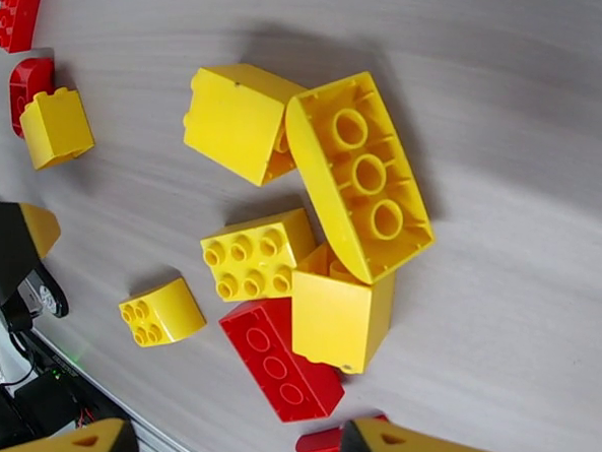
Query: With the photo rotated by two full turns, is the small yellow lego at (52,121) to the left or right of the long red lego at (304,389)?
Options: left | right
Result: left
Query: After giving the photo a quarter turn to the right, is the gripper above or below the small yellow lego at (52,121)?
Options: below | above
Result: below
